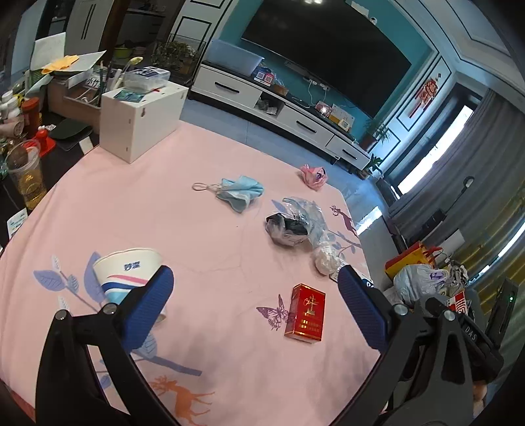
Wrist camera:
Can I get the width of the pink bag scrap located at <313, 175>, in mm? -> 73 millimeters
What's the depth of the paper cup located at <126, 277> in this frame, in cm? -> 18.2 centimeters
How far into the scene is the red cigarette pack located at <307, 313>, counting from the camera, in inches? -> 10.9 inches
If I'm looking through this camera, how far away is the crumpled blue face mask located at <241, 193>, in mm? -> 360 millimeters
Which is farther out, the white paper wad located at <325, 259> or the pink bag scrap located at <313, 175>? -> the pink bag scrap
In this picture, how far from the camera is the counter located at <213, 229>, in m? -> 0.327 meters
